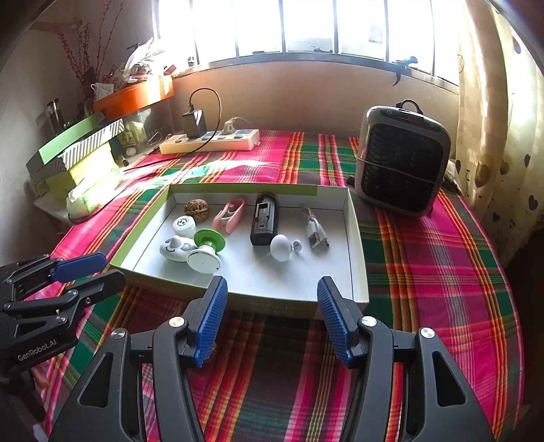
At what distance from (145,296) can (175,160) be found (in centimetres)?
34.3

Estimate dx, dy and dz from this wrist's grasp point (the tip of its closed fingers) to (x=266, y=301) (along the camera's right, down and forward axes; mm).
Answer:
(-4, 16, 16)

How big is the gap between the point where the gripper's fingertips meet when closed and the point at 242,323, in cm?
6.0

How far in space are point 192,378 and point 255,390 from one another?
0.051 m

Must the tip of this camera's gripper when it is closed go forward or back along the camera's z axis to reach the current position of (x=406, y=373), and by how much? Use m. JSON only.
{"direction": "back", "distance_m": 0.076}

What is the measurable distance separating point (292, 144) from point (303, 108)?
0.555 feet

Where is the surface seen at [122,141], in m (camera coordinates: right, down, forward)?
(-0.481, -0.281, 0.513)

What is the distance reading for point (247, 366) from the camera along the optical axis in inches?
5.35

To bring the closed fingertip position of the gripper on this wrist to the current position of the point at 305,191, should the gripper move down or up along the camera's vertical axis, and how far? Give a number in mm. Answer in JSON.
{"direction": "up", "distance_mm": 80}

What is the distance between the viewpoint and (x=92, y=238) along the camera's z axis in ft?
0.831

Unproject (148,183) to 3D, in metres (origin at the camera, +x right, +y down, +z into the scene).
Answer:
(-0.242, -0.089, 0.356)

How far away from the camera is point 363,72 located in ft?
1.265

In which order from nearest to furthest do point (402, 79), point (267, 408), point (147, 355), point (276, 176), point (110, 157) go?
1. point (147, 355)
2. point (267, 408)
3. point (276, 176)
4. point (402, 79)
5. point (110, 157)

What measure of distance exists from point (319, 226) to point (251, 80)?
1.670 feet

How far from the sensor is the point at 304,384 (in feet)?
0.402

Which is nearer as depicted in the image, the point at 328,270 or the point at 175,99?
the point at 328,270

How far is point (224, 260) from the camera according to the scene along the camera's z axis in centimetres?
21.1

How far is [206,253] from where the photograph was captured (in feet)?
0.587

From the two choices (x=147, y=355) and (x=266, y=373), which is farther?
(x=266, y=373)

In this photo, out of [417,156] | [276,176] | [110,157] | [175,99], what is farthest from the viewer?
[175,99]

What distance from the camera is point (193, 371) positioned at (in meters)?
0.131

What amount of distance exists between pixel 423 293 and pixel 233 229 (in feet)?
0.725

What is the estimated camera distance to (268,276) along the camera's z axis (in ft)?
0.642

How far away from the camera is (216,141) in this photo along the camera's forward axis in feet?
1.374

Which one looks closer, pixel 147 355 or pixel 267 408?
pixel 147 355

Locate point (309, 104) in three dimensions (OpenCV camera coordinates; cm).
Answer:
(10.7, -33.9, 49.3)

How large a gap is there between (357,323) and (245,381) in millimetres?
107
